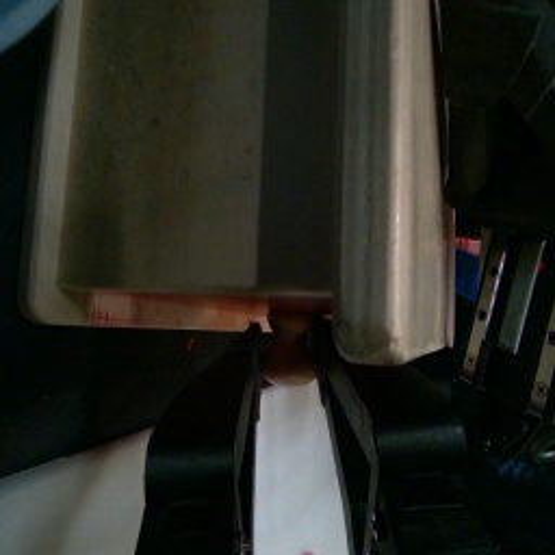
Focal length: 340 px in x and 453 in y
What depth does the camera see the spot at [261, 373] at? Roughly is fine. Reply in plain English.
The depth is 124 millimetres.
How much distance separates the camera from the spot at [213, 432]? Roughly is fine. Reply in plain English.
Looks like 77 millimetres.
Which of the two, the spot at [434, 473] or the spot at [365, 504], is further from the camera? Reply in plain English.
The spot at [365, 504], by depth.
